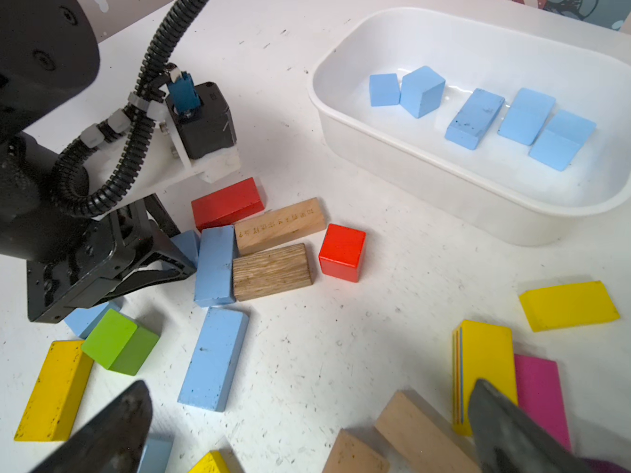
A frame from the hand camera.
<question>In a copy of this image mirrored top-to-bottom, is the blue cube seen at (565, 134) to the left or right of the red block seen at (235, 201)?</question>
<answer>right</answer>
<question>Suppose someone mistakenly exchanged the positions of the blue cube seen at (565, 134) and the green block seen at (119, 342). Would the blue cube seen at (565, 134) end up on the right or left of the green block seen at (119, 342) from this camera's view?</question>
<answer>left</answer>
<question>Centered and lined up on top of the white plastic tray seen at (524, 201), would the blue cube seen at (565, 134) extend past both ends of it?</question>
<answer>no</answer>
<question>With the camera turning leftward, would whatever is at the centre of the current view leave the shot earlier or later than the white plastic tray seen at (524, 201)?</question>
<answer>later</answer>
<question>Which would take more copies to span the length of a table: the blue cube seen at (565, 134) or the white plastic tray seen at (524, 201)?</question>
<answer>the blue cube</answer>
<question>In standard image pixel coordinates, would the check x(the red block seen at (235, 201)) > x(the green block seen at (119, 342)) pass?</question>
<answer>yes</answer>
